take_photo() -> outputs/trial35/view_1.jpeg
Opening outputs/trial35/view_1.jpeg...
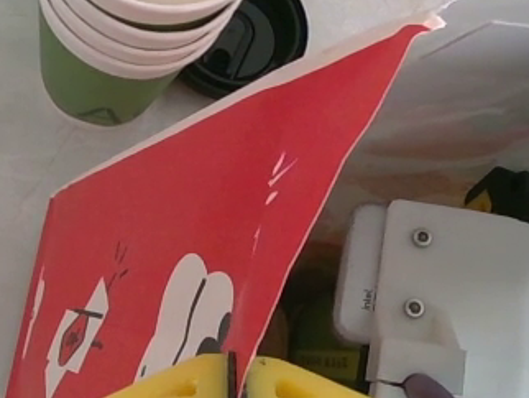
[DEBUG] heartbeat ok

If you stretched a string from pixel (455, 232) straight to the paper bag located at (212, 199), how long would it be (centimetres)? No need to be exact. approx 9 cm
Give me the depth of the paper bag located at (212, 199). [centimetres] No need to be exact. Maybe 13 cm.
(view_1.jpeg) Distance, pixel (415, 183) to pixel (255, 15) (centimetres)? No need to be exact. 20 cm or so.
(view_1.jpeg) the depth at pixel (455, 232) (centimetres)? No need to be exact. Estimated at 19 cm.
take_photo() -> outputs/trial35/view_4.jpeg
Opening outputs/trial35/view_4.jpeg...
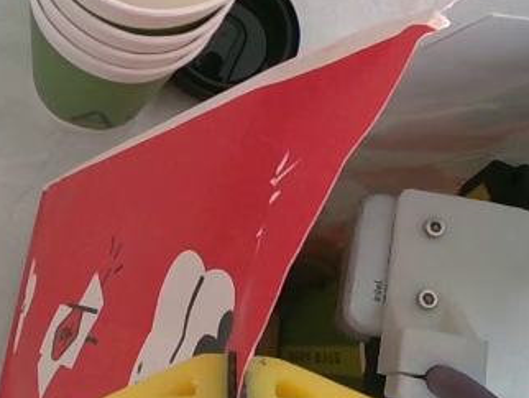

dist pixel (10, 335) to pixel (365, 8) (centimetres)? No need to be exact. About 33 cm, straight-line.
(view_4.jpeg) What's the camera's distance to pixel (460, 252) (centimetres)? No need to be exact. I'd say 18 cm.
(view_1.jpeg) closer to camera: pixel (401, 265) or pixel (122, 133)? Pixel (401, 265) is nearer.
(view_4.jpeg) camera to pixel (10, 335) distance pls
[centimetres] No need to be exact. Roughly 32 cm from the viewpoint.
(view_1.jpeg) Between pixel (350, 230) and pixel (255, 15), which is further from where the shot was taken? Pixel (255, 15) lies farther out.
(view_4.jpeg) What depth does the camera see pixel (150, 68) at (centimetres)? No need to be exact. Close to 27 cm.
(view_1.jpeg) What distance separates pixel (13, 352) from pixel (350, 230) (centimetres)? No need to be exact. It comes to 21 cm.
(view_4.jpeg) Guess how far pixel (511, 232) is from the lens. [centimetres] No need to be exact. Looks like 18 cm.
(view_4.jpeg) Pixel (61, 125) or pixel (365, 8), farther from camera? Pixel (365, 8) is more distant.
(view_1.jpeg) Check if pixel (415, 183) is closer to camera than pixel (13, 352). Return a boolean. true
